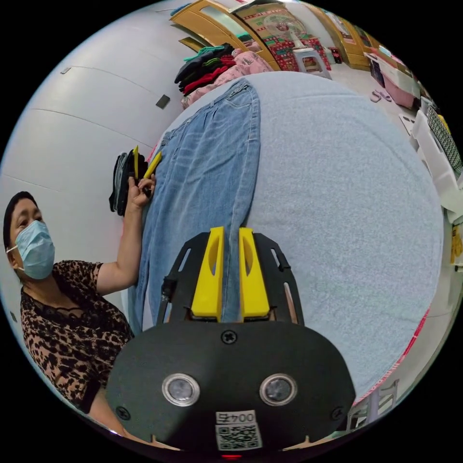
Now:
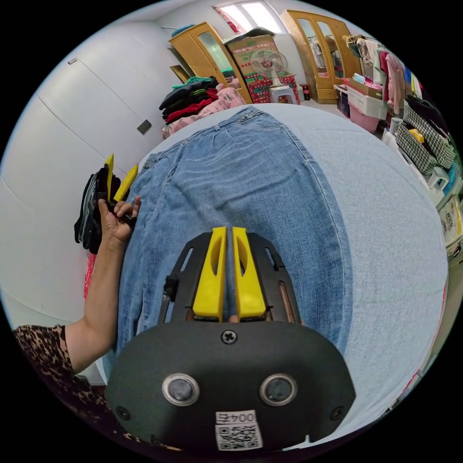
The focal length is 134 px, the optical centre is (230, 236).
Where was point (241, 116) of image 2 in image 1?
[231, 91]
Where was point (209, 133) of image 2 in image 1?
[205, 111]
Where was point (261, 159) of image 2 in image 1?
[226, 138]
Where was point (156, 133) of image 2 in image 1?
[175, 105]
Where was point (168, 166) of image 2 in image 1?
[175, 144]
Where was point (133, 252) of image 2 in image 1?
[152, 214]
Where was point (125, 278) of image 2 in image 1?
[146, 232]
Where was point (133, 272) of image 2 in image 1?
[151, 227]
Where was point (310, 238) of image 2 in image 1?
[234, 203]
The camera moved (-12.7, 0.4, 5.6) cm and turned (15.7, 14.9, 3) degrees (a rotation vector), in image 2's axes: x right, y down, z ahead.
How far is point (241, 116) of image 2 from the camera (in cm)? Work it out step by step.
In image 1: (231, 91)
Lens distortion: too large to triangulate
Depth by eye ~ 28.3 cm
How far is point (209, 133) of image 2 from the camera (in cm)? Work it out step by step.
In image 1: (205, 111)
Lens distortion: too large to triangulate
Depth by eye ~ 31.7 cm
